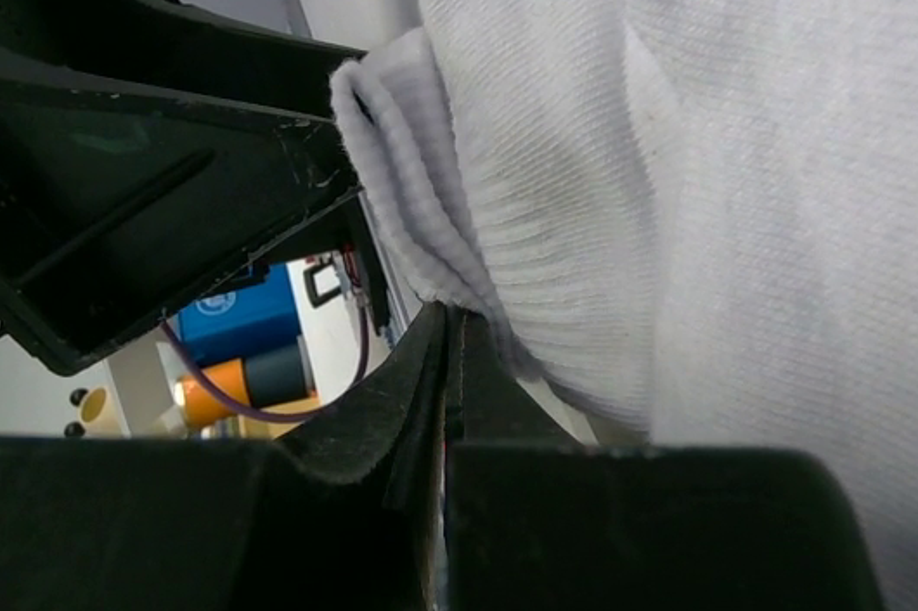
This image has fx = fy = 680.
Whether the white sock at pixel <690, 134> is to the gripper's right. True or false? True
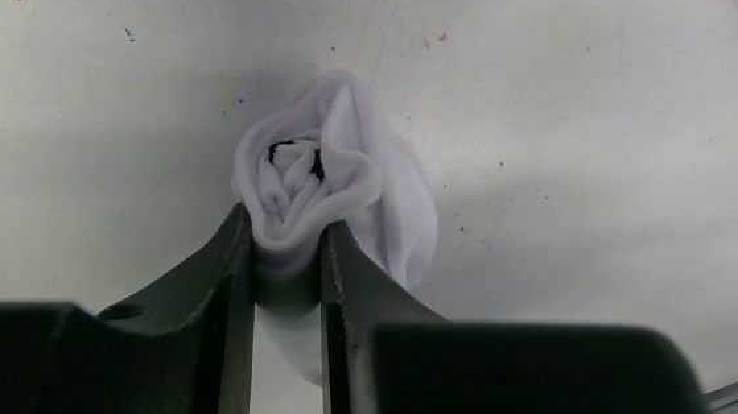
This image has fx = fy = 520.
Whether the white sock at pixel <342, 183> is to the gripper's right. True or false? True
